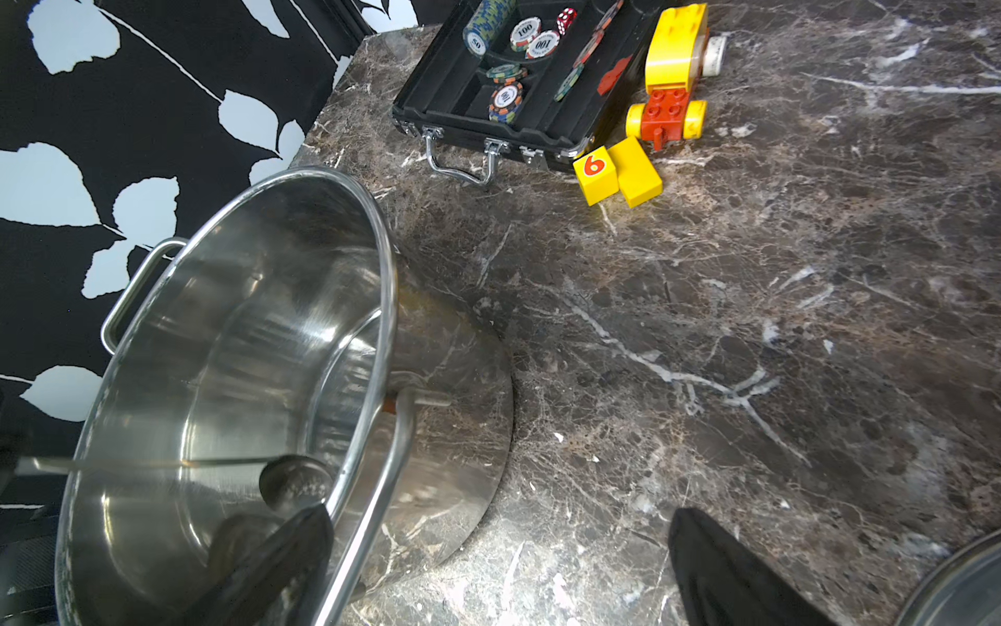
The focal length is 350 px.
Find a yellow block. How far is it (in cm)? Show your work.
Location: (641, 185)
Edge pixels: (617, 143), (648, 199)
Span in pixels = sqrt((648 - 617)**2 + (199 - 143)**2) = 64 px
True span ~ 5.9 cm
Distance = focal length * true span / span in pixels = 350 * 5.9 / 64 = 32.3 cm
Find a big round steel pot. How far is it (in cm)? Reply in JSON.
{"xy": [290, 324], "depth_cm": 32.0}
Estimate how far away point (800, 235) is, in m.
0.249
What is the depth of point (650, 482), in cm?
23.7
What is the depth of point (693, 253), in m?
0.275
